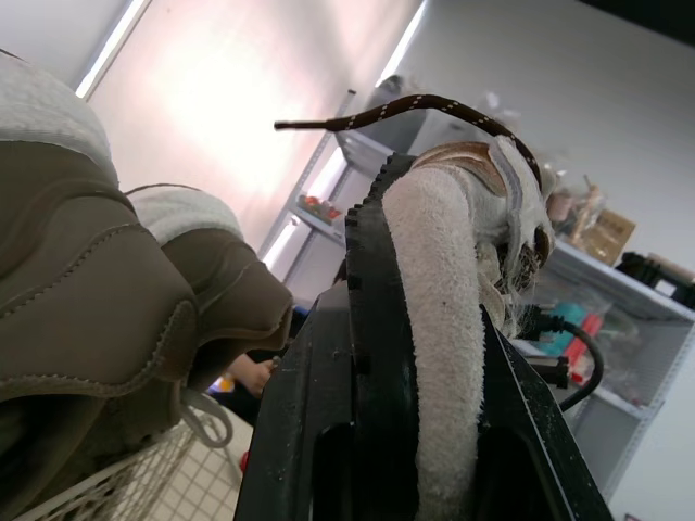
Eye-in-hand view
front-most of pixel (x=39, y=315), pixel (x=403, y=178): pixel (x=403, y=178)
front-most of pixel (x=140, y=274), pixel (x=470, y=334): pixel (x=470, y=334)
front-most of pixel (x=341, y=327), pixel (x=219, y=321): pixel (x=341, y=327)
